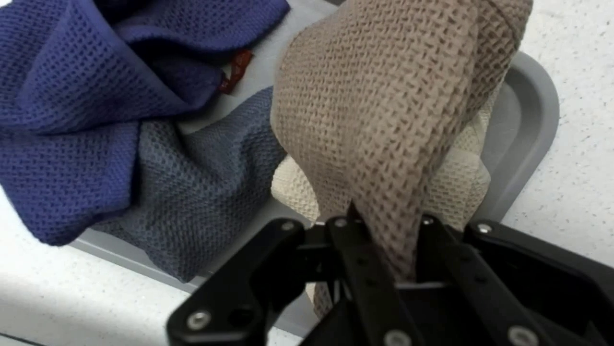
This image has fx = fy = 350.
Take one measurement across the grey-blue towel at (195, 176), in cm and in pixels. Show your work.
Real span: about 14.4 cm
Opposite edges: (147, 255), (240, 104)
Span in the image = sqrt((240 - 147)^2 + (255 - 104)^2) = 177 px
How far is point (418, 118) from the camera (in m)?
0.114
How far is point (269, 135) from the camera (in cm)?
26.6
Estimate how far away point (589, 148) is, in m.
0.280
